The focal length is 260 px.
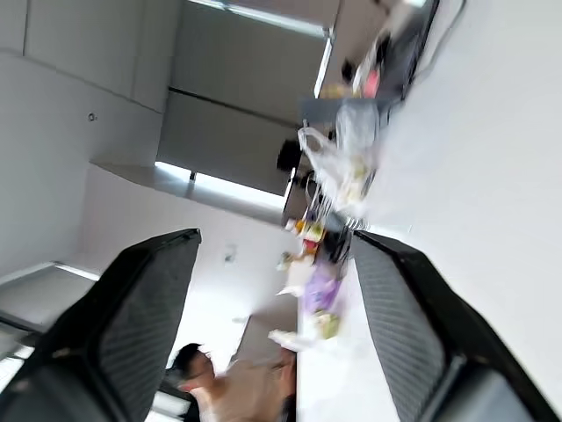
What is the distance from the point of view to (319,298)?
725mm

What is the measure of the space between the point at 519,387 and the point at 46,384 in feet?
0.27

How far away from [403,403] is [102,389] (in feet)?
0.22

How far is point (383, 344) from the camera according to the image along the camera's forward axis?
78mm

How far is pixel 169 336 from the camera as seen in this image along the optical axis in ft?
0.26

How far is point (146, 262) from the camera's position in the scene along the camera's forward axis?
0.217 ft

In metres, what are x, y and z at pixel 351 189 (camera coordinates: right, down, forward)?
(0.198, -0.101, 0.749)

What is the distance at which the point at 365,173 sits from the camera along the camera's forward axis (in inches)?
28.96

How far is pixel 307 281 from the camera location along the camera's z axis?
0.76 meters

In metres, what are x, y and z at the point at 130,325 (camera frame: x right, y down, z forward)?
(-0.034, 0.022, 0.059)

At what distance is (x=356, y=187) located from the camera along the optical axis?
0.75 metres

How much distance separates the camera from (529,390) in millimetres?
45

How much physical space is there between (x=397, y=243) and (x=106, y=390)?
0.08 metres

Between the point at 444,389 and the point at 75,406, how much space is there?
0.233ft

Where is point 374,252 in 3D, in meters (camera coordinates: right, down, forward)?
(0.028, 0.008, 0.080)

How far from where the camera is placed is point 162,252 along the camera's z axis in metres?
0.07

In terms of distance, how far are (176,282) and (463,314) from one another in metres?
0.07
